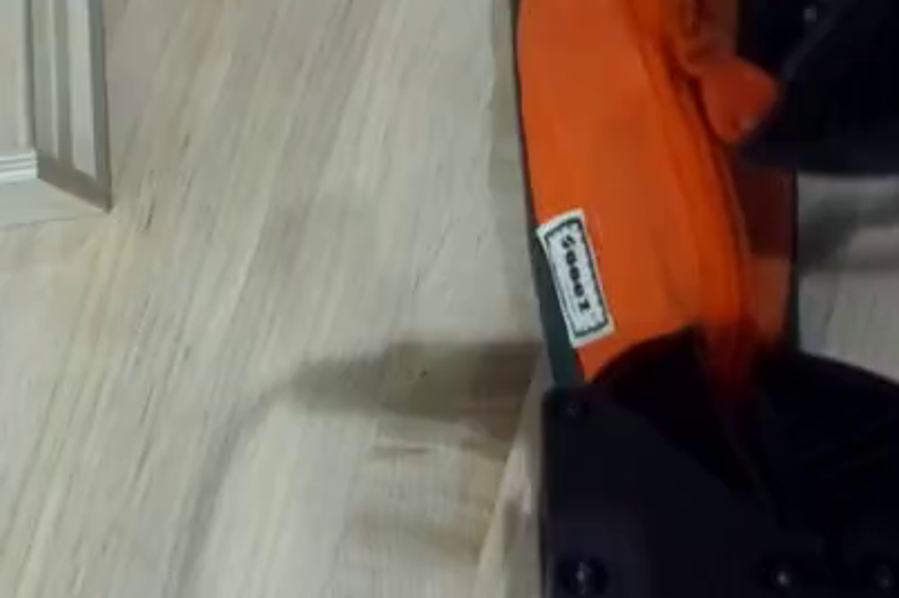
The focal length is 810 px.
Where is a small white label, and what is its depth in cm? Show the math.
Location: (563, 235)
Edges: (558, 217), (592, 339)
Apparent size = √((592 - 558)² + (339 - 217)²) = 127 px
Actual size ≈ 3.3 cm
Depth = focal length × actual size / apparent size = 810 × 3.3 / 127 = 21.0 cm
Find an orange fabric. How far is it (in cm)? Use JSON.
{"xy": [643, 92], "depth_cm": 18.4}
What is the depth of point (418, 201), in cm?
28.6
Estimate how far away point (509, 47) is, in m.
0.293
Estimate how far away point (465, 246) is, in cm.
28.3
